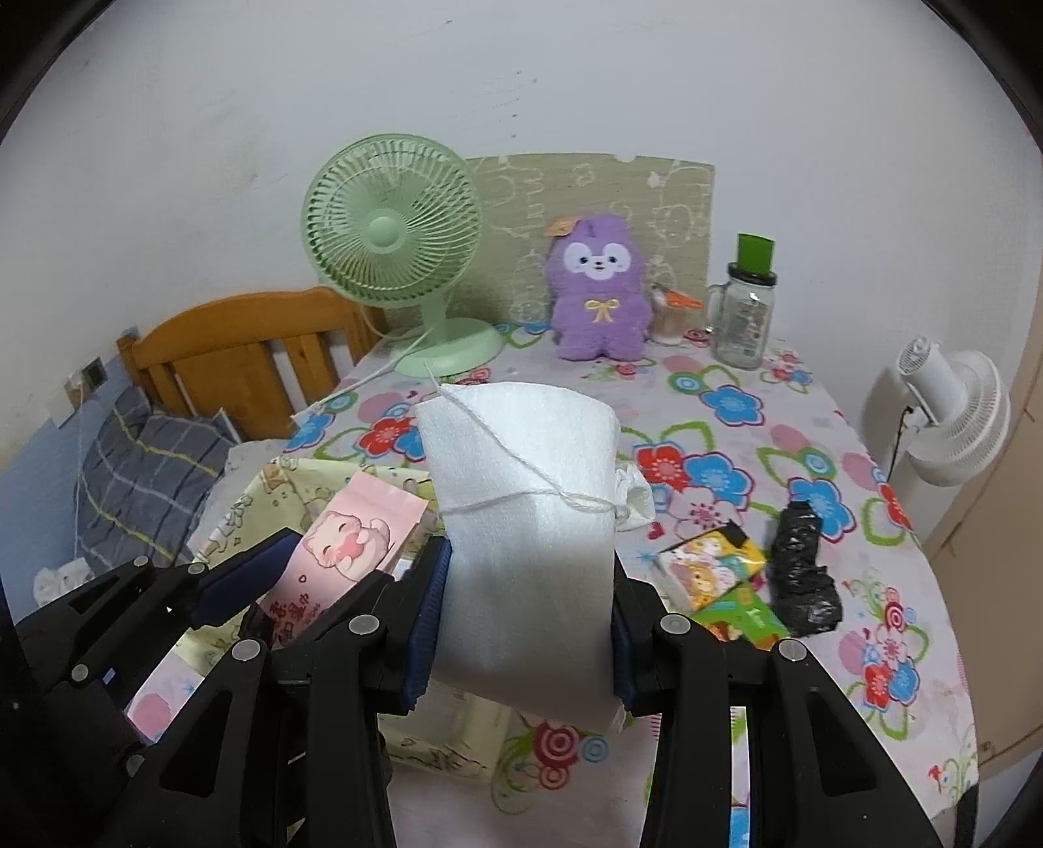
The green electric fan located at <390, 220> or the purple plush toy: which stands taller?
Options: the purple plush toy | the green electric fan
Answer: the green electric fan
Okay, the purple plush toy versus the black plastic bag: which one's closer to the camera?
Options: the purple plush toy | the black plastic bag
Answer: the black plastic bag
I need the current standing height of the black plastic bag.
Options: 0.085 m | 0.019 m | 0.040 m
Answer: 0.040 m
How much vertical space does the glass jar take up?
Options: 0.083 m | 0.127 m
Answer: 0.127 m
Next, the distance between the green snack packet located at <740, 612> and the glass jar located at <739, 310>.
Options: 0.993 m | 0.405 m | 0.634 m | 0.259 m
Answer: 0.405 m
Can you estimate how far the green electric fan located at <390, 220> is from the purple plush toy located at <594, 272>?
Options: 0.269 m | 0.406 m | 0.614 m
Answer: 0.269 m
